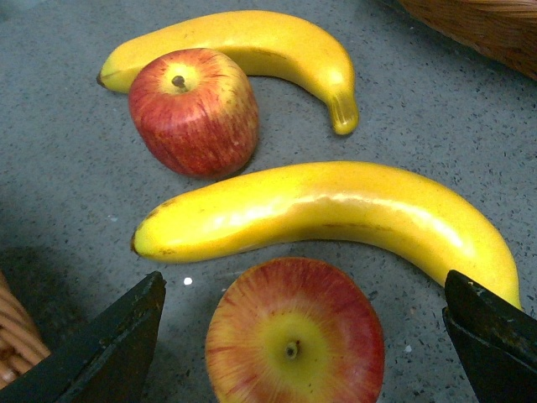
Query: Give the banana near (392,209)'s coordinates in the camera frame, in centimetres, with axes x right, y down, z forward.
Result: [5.7, 0.1, 15.5]
